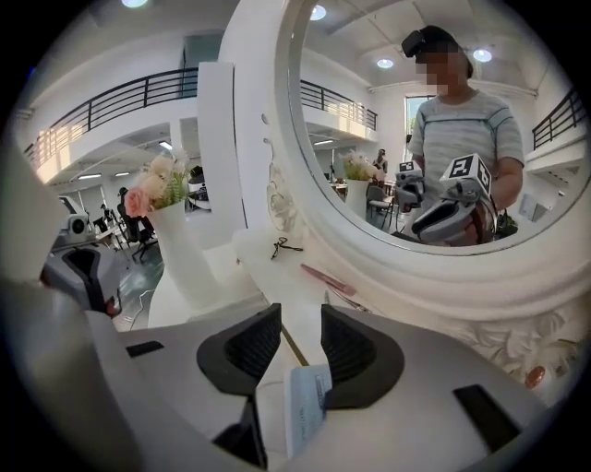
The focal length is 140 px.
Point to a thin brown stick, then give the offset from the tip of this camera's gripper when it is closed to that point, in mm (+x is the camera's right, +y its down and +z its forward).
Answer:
(294,347), offset (2, 87, 43)

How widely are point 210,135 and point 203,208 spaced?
0.561 m

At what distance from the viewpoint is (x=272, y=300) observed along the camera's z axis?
8.29 inches

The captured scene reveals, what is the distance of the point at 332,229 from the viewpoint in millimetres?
200

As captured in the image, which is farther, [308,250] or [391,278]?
[308,250]

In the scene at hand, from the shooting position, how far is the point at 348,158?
42.4cm

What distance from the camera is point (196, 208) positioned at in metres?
1.030

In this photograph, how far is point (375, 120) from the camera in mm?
3024

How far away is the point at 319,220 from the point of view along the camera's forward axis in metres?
0.219

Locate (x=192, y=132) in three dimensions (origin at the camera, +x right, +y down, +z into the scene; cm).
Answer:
(-227.1, -225.6, 213.4)

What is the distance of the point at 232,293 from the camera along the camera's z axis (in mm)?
311

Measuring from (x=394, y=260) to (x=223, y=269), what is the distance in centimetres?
42.2

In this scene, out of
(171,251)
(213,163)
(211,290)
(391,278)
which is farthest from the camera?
(213,163)

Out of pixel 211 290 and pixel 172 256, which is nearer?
pixel 172 256

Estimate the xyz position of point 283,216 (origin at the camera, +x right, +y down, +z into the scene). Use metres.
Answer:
(-0.038, -0.052, 0.344)

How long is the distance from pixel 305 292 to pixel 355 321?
0.155 metres

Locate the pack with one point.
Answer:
[305, 406]

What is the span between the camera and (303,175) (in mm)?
248

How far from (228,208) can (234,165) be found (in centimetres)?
33.0
